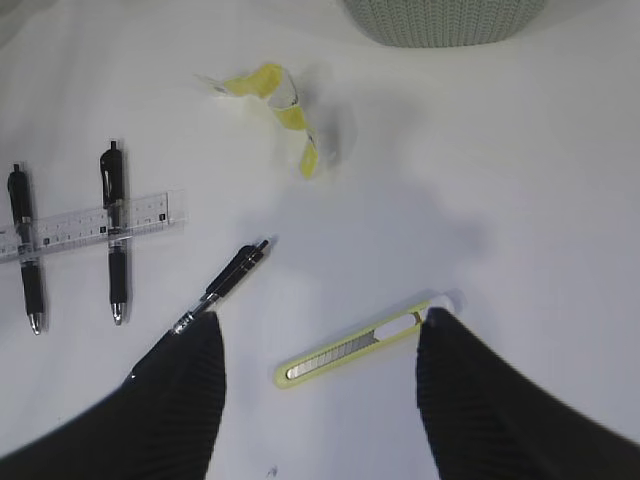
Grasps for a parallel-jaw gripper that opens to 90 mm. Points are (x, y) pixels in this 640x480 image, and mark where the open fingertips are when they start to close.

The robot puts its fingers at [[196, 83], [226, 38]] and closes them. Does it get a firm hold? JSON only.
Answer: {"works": false, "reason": "misses"}

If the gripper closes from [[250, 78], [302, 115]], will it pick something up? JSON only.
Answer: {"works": false, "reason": "finger_hits_object"}

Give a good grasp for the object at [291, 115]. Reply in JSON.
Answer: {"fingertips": [[252, 112], [283, 64]]}

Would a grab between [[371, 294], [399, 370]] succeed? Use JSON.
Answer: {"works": true}

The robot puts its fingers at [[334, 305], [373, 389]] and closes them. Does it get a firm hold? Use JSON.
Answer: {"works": true}

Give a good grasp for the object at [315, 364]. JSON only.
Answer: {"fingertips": [[348, 307], [376, 379]]}

